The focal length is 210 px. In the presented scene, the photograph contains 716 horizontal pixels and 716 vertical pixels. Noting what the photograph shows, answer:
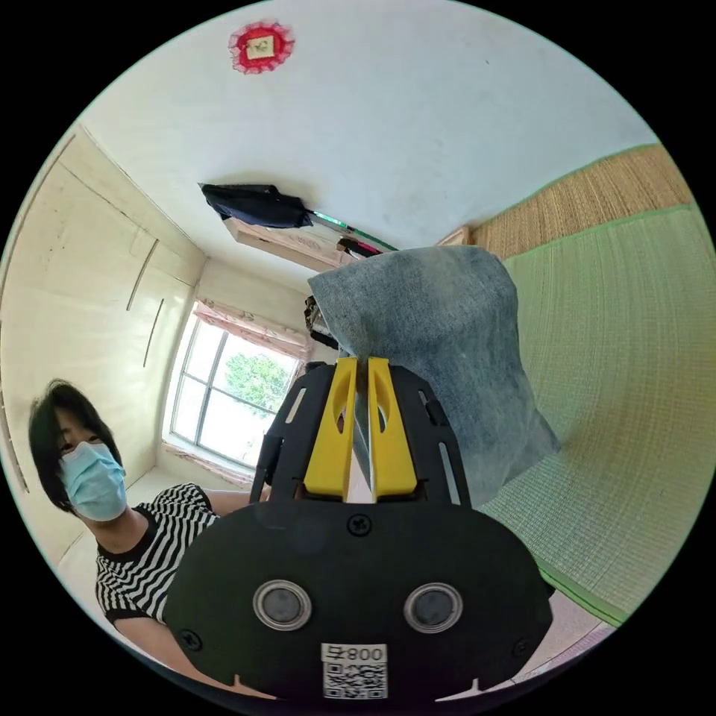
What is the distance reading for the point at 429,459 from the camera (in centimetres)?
6.5

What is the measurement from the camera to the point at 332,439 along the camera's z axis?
0.07 m

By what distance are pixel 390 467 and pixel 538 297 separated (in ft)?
1.88

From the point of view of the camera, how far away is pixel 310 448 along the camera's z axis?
0.07 m

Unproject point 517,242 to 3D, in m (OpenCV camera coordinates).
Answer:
(0.513, -0.391, 0.501)

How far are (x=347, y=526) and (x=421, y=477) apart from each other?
0.094 feet

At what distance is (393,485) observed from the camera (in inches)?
2.31

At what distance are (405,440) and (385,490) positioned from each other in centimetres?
2.0

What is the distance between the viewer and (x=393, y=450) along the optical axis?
0.225ft

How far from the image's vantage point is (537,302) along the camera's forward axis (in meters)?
0.39

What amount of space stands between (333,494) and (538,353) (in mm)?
504

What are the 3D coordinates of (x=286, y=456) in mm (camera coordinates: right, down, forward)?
(-25, 32, 65)

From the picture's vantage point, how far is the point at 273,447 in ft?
0.23

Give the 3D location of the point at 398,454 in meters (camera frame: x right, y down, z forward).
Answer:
(0.013, 0.032, 0.067)

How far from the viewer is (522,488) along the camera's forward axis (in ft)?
0.88

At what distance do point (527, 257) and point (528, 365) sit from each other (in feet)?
1.12

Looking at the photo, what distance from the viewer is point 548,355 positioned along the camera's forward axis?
333mm

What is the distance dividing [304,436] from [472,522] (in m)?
0.06
